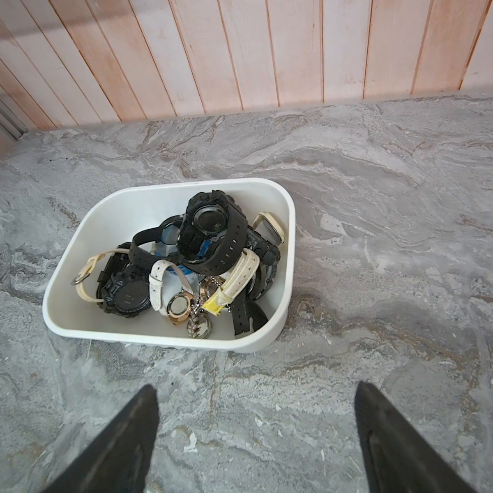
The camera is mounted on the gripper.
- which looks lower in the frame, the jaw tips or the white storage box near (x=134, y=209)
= the jaw tips
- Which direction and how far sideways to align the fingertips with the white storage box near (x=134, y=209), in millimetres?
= 161 to the left
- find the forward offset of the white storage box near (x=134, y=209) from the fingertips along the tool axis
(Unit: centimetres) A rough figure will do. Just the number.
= 27
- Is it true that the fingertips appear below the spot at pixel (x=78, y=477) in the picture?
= no
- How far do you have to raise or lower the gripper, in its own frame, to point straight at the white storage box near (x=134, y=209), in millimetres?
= 33 down
